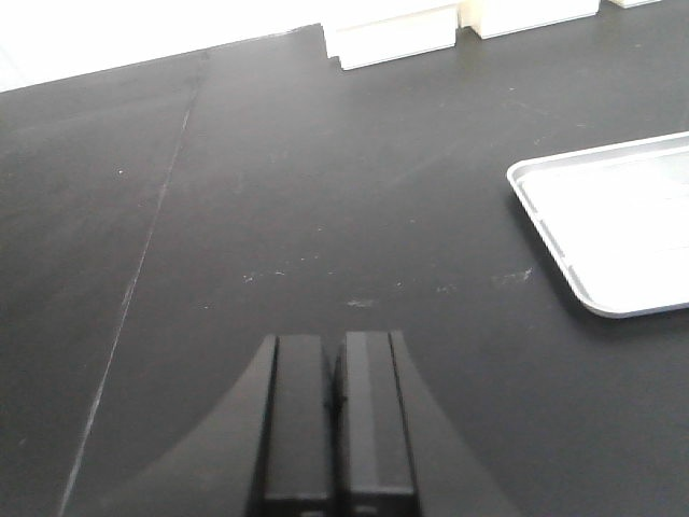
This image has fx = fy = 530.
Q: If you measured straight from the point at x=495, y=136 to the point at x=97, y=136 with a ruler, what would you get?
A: 17 inches
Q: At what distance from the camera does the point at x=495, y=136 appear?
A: 17 inches
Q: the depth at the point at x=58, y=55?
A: 30 inches
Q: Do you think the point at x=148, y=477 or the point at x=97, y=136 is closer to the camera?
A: the point at x=148, y=477
